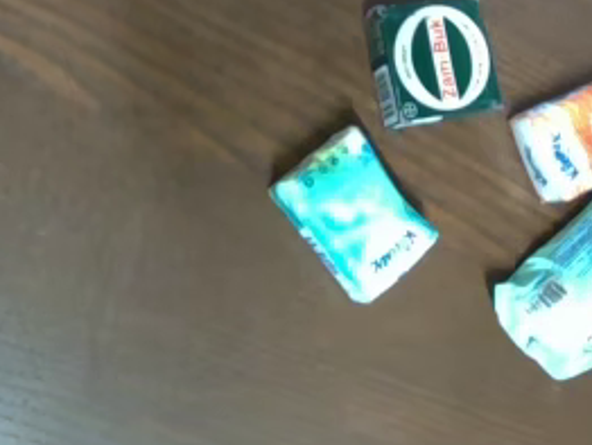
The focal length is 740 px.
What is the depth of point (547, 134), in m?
0.410
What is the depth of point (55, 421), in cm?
33.9
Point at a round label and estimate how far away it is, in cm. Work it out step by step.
Position in the image: (441, 48)
Edges: (405, 21), (477, 93)
Span in pixels = sqrt((477 - 405)^2 + (93 - 21)^2) = 102 px
Real span: about 5.4 cm
Distance from the camera = focal length * real span / span in pixels = 740 * 5.4 / 102 = 39.2 cm
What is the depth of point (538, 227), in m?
0.433
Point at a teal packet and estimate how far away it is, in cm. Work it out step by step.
Position in the image: (346, 208)
Edges: (309, 154), (401, 274)
Span in pixels = sqrt((401 - 309)^2 + (274 - 154)^2) = 151 px
Real span: about 7.6 cm
Distance from the camera = focal length * real span / span in pixels = 740 * 7.6 / 151 = 37.2 cm
